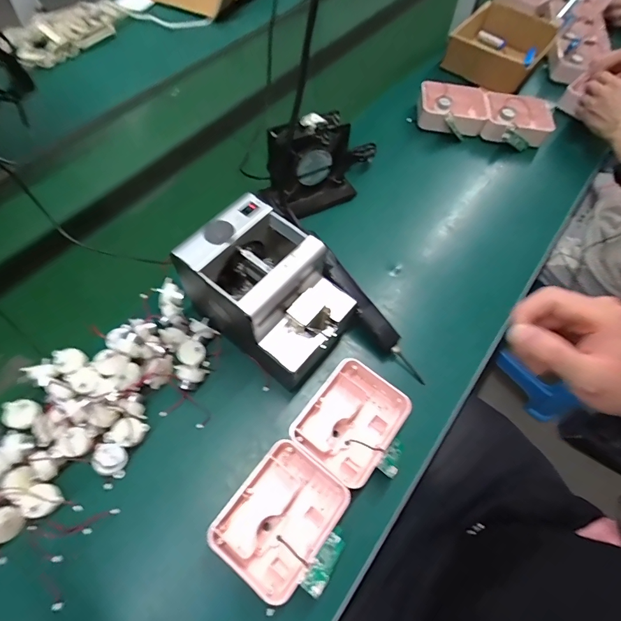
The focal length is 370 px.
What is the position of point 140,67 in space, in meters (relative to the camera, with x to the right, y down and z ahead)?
(-0.405, -0.579, 0.872)

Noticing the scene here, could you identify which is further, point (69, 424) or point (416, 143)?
point (416, 143)

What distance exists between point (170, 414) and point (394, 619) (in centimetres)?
38.3

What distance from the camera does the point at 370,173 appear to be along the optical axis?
26.55 inches

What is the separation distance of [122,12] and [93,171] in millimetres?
402

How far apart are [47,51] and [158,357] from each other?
0.84 meters

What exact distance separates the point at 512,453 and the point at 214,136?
2.654ft

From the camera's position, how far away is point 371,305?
500 mm

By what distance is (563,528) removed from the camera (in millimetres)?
468

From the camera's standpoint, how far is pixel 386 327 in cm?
49.4

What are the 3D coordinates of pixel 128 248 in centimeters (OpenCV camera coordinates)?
(-42.2, -14.4, 84.8)

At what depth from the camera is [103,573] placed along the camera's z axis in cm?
39.5

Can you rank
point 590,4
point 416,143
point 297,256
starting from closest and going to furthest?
1. point 297,256
2. point 416,143
3. point 590,4

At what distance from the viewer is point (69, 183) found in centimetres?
90.3

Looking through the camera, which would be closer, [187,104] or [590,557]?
[590,557]

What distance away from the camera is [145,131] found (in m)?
0.86

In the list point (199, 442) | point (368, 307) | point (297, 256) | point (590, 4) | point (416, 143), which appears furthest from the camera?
point (590, 4)

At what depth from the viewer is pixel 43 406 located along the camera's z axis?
1.440 ft

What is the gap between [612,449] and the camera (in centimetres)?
30.7

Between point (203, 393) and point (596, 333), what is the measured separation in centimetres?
40.6

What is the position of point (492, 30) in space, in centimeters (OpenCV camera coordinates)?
(44.8, -68.9, 89.9)

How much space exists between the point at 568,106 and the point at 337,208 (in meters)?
0.52

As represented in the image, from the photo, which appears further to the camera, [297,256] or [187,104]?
[187,104]
